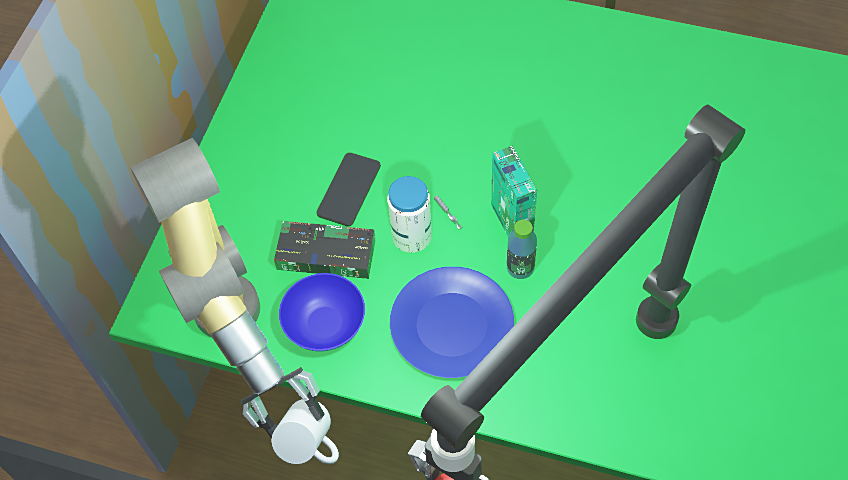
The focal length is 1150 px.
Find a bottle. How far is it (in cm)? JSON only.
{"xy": [521, 250], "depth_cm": 193.5}
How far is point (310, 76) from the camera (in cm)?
226.5
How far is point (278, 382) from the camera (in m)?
1.736
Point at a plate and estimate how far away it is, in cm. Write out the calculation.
Location: (449, 320)
Edges: (408, 360), (487, 276)
Apparent size = √((487 − 408)² + (360 − 276)²) = 115 px
Actual size ≈ 20.7 cm
Distance = focal length × actual size ÷ apparent size = 1150 × 20.7 ÷ 115 = 207.0 cm
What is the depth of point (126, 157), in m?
2.079
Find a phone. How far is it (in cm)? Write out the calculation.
Location: (348, 189)
Edges: (332, 181), (365, 197)
Apparent size = √((365 − 332)² + (197 − 181)²) = 37 px
Actual size ≈ 7.1 cm
Distance = focal length × actual size ÷ apparent size = 1150 × 7.1 ÷ 37 = 220.7 cm
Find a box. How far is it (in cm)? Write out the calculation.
Location: (512, 190)
Edges: (514, 149), (514, 225)
Apparent size = 225 − 149 = 76 px
Actual size ≈ 13.2 cm
Distance = focal length × actual size ÷ apparent size = 1150 × 13.2 ÷ 76 = 199.7 cm
